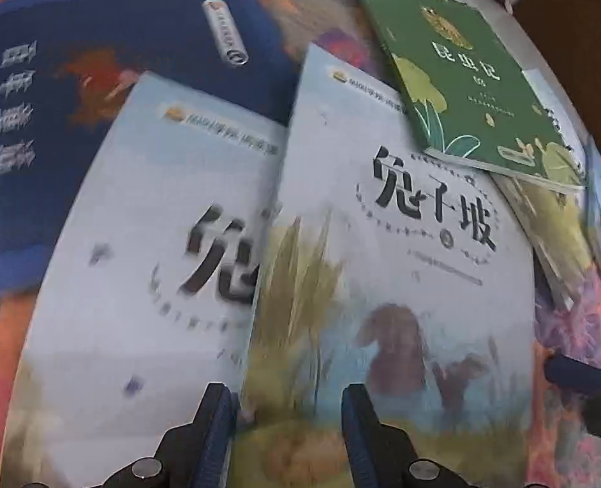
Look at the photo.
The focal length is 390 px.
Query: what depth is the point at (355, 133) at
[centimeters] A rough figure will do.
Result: Its depth is about 18 cm.
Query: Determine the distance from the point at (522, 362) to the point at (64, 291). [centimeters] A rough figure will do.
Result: I'd say 22 cm.
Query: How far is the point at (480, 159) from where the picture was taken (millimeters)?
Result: The point at (480, 159) sits about 204 mm away.
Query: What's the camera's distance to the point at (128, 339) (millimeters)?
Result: Its depth is about 113 mm.
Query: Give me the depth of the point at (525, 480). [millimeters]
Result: Close to 161 mm.
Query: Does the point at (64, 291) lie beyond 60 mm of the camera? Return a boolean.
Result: true
